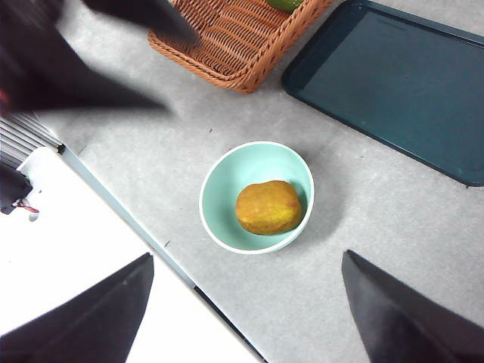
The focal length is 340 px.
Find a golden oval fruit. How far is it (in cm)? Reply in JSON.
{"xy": [268, 208], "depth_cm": 34.1}
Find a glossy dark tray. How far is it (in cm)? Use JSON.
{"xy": [400, 83], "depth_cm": 39.2}
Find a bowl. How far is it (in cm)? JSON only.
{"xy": [220, 189], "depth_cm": 37.7}
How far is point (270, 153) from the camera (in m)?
0.376
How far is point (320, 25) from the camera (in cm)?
46.2
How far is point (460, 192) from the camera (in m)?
0.333
